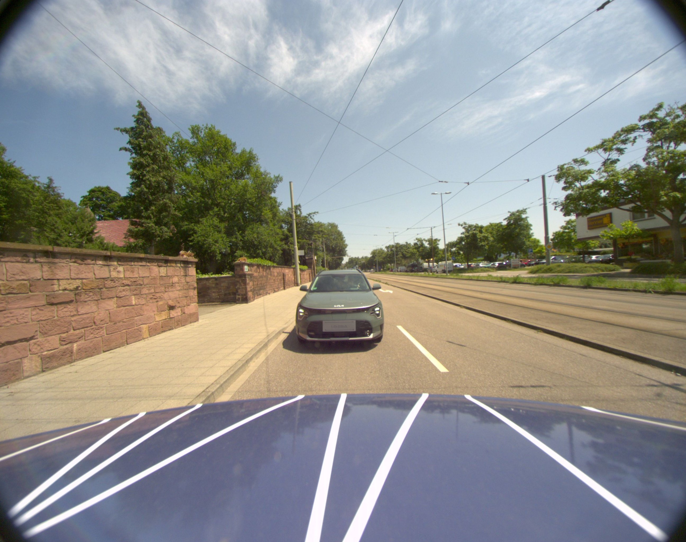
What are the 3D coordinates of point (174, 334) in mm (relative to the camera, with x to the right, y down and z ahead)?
(-4573, 1633, 6465)

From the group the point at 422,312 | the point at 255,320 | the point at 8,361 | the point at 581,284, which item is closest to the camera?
the point at 8,361

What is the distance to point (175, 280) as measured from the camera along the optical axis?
21.9 feet

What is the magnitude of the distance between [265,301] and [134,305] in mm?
8041

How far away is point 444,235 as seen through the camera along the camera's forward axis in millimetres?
28648

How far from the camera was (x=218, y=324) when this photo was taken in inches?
304

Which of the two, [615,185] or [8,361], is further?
[615,185]

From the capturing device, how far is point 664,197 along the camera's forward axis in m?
15.6

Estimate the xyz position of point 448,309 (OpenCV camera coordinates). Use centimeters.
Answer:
(412, 143, 952)

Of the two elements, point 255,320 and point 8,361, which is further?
point 255,320

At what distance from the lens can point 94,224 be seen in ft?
66.3

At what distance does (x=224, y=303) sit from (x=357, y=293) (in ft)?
28.6

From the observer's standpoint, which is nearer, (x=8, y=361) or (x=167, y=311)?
(x=8, y=361)

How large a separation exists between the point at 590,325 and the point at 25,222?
42295 mm

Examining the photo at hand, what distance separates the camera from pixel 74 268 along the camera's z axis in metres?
4.16

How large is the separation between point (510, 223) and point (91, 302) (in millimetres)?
49432

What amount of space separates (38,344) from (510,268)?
4888 centimetres

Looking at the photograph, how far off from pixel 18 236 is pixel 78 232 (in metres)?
16.1

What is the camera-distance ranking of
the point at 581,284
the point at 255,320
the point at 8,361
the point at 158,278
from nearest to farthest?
the point at 8,361 → the point at 158,278 → the point at 255,320 → the point at 581,284

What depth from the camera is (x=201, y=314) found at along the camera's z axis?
9961mm

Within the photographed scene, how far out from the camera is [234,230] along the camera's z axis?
2796 centimetres

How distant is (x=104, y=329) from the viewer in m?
4.62

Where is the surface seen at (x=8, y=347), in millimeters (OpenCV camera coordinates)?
(-4607, 1012, 3300)
